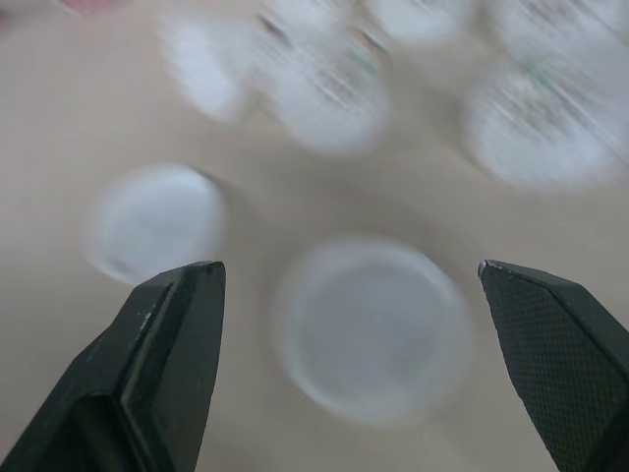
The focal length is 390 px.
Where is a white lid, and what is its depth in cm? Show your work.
Location: (158, 221)
Edge pixels: (84, 245), (222, 198)
Apparent span = sqrt((222 - 84)**2 + (245 - 198)**2) = 146 px
Real span ~ 7.5 cm
Depth = focal length * real span / apparent span = 390 * 7.5 / 146 = 20.0 cm
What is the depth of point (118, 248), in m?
0.190
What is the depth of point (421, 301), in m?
0.139
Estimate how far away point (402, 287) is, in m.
0.144
